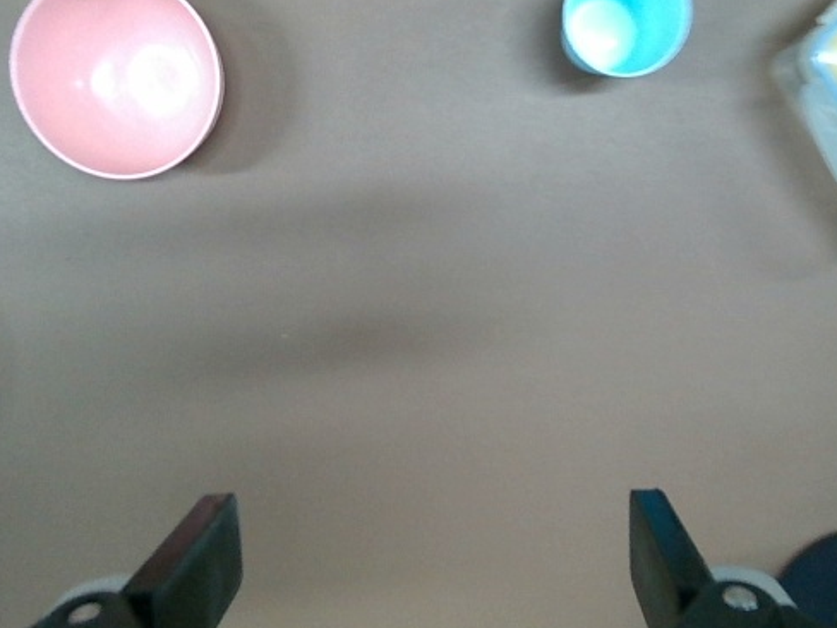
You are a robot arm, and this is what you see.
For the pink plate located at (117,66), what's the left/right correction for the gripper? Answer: It comes to 9.7 in to the left.
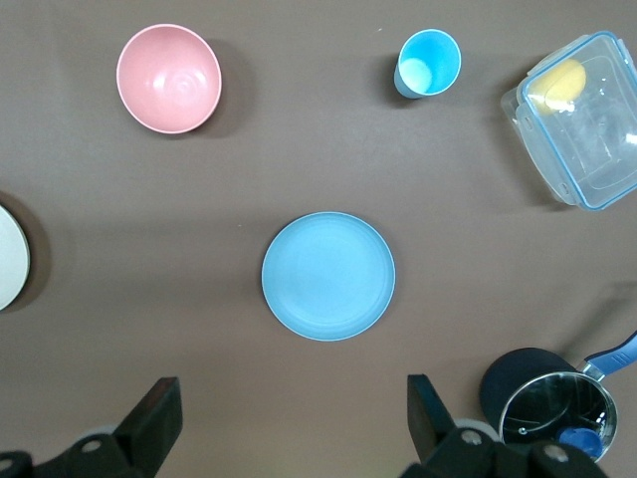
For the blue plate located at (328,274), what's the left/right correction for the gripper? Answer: It comes to 1.1 in to the right.
